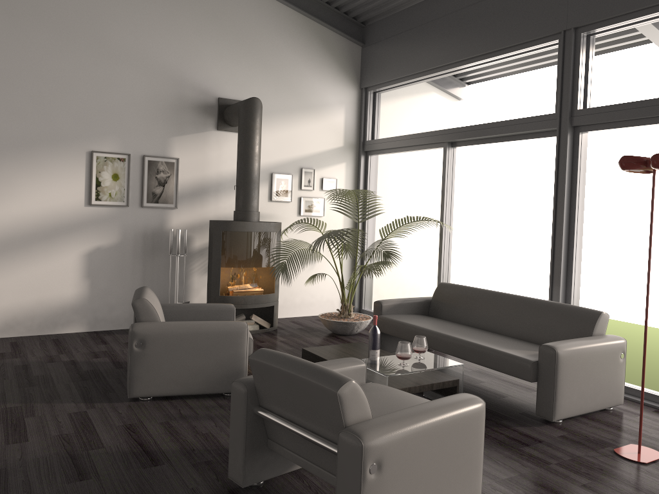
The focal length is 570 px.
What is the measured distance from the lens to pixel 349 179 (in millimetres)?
7737

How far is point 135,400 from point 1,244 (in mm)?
2686

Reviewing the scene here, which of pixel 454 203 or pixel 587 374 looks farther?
pixel 454 203

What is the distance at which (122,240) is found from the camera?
623 cm

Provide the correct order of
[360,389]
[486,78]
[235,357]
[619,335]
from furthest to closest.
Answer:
1. [486,78]
2. [619,335]
3. [235,357]
4. [360,389]

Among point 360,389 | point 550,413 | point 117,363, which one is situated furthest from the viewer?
point 117,363

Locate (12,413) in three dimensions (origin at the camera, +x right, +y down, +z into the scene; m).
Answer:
(-2.05, 1.22, 3.68)

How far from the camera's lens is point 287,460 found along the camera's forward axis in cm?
292

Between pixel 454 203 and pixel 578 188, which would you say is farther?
pixel 454 203

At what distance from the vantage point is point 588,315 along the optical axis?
14.3 ft

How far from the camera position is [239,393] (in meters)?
2.77

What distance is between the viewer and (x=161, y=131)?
21.0 feet

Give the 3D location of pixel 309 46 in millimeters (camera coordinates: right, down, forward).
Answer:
(-253, -2296, 7340)

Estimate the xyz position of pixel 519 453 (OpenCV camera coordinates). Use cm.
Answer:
(112, 135, 338)

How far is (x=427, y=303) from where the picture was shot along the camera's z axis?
5.77 metres

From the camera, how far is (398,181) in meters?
8.18

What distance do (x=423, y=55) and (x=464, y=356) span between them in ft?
12.3

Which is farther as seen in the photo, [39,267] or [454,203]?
[454,203]

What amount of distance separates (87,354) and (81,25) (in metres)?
3.36

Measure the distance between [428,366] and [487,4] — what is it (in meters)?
3.87

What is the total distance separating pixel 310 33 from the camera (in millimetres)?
7337

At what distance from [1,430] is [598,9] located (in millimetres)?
5357

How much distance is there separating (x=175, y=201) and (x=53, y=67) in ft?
6.02
